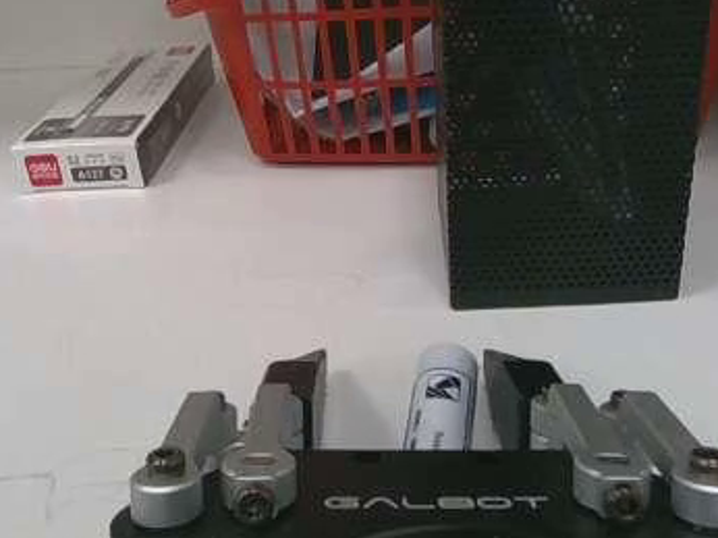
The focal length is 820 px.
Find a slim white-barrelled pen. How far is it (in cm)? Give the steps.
Location: (438, 393)
Edge pixels: (412, 395), (476, 401)
Span in pixels = sqrt((476 - 412)**2 + (401 - 395)**2) = 64 px
True span ~ 1.6 cm
Distance from the camera = focal length * true span / span in pixels = 820 * 1.6 / 64 = 20.5 cm
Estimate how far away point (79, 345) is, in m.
0.254
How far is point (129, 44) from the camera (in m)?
0.517
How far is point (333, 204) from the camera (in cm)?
32.6
